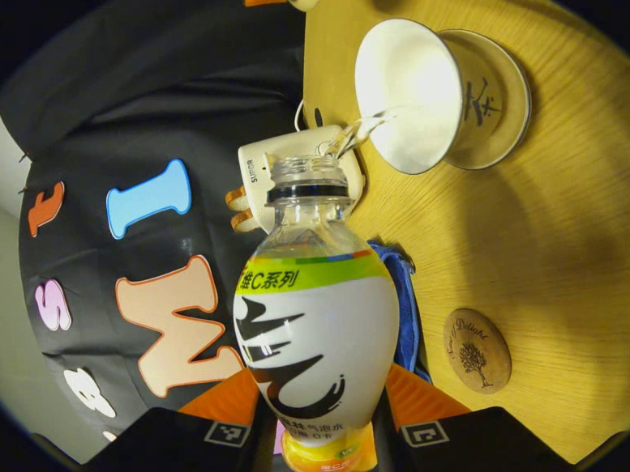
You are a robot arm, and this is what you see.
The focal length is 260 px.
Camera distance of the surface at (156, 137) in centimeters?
62.6 centimetres
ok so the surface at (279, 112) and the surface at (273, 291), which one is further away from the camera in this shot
The surface at (279, 112)
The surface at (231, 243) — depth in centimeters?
63.2 centimetres
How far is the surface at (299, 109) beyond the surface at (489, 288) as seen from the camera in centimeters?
51.0 centimetres
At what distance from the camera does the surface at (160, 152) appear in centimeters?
62.9 centimetres
